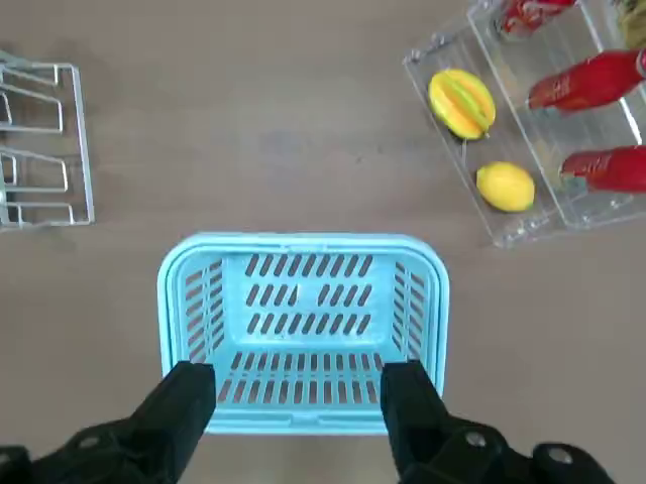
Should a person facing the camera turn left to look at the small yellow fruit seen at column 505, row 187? yes
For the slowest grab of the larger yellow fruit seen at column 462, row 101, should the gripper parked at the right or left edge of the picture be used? left
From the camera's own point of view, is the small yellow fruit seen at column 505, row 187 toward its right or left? right
